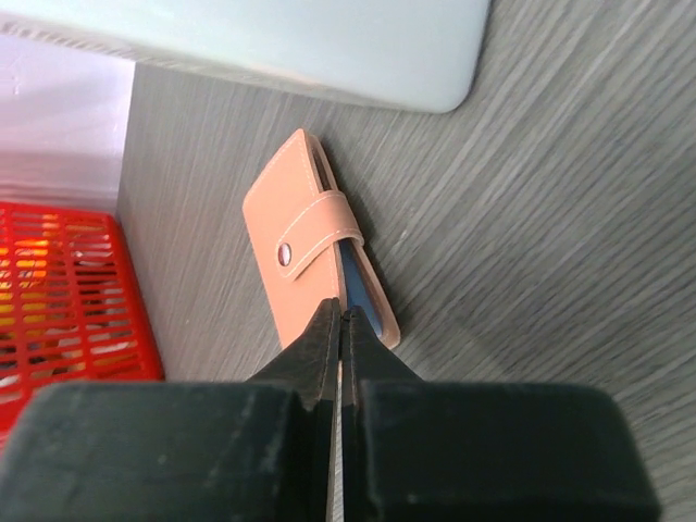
Can you tell how far pixel (144,83) is from the camera?
Options: 416 millimetres | 1736 millimetres | 850 millimetres
Answer:
416 millimetres
Can you tell how far pixel (390,272) is from the camera?
Options: 170 millimetres | 341 millimetres | 84 millimetres
Answer:
170 millimetres
Can you tell how far pixel (622,69) is from the camera?
Options: 165 millimetres | 64 millimetres | 264 millimetres | 103 millimetres
Answer:
103 millimetres
Can you tell how far pixel (521,215) is from the camera?
Options: 14 millimetres | 29 millimetres | 126 millimetres | 60 millimetres
Answer:
126 millimetres
Can you tell how far pixel (616,69) is from the camera?
Options: 50 millimetres | 216 millimetres | 450 millimetres | 104 millimetres
Answer:
104 millimetres
Can you tell how far pixel (411,284) is from the camera?
Options: 161 millimetres | 67 millimetres | 104 millimetres
Answer:
161 millimetres
